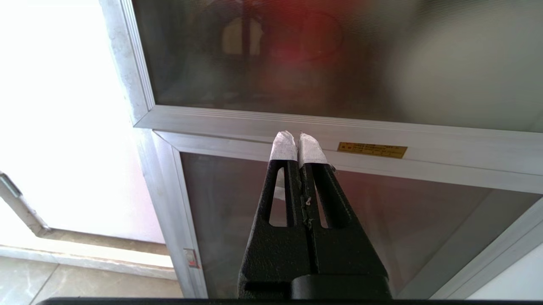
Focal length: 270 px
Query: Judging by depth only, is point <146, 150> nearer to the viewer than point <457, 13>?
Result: No
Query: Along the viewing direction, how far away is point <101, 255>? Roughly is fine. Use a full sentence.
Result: From the viewpoint of this photo, point <101, 255> is 42 inches away.
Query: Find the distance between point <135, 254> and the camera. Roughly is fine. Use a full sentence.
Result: The camera sees point <135, 254> at a depth of 42 inches.
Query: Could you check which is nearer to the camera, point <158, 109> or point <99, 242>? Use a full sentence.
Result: Looking at point <158, 109> and point <99, 242>, what sits nearer the lens is point <158, 109>.
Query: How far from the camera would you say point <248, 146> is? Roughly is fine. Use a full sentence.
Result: Looking through the camera, point <248, 146> is about 16 inches away.
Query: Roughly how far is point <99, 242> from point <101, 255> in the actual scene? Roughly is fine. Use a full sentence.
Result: Going straight from point <99, 242> to point <101, 255> covers 2 inches.
